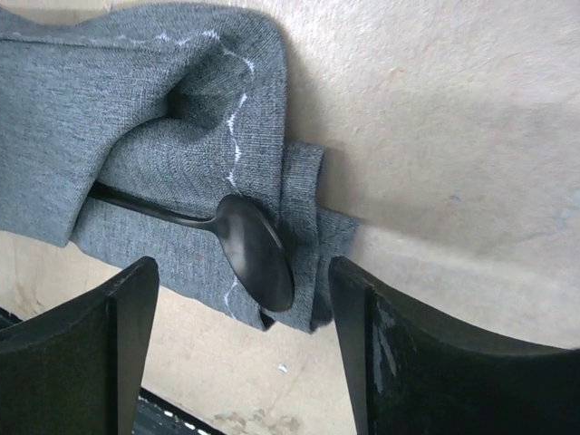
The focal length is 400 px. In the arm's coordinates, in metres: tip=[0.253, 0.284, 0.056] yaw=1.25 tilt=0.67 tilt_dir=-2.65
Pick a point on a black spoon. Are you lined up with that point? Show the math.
Black spoon: pixel (238, 224)
Going straight down, the gripper lands at: (245, 262)
Error right in the image ≈ -0.005 m
Error up in the image ≈ 0.014 m
Image right, in the arm's axes = (cos(yaw), sin(yaw)) = (cos(1.25), sin(1.25)) = (0.315, 0.949)
Image up, in the arm's axes = (-sin(yaw), cos(yaw)) = (-0.949, 0.315)
Move = error right × image right + error up × image up = -0.005 × (0.315, 0.949) + 0.014 × (-0.949, 0.315) = (-0.015, 0.000) m
New position = tip + move = (0.253, 0.284) + (-0.015, 0.000) = (0.238, 0.284) m
Distance to move = √((-0.015)² + 0.000²) = 0.015 m
Lined up (within 0.02 m)? 0.015 < 0.02, so yes
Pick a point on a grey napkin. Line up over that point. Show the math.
Grey napkin: pixel (129, 100)
Going straight down, the gripper lands at: (245, 262)
Error right in the image ≈ -0.058 m
Error up in the image ≈ 0.054 m
Image right, in the arm's axes = (cos(yaw), sin(yaw)) = (cos(1.25), sin(1.25)) = (0.315, 0.949)
Image up, in the arm's axes = (-sin(yaw), cos(yaw)) = (-0.949, 0.315)
Move = error right × image right + error up × image up = -0.058 × (0.315, 0.949) + 0.054 × (-0.949, 0.315) = (-0.070, -0.038) m
New position = tip + move = (0.253, 0.284) + (-0.070, -0.038) = (0.183, 0.246) m
Distance to move = √((-0.070)² + (-0.038)²) = 0.080 m
Already lined up (within 0.02 m)? 0.080 ≥ 0.02, so no
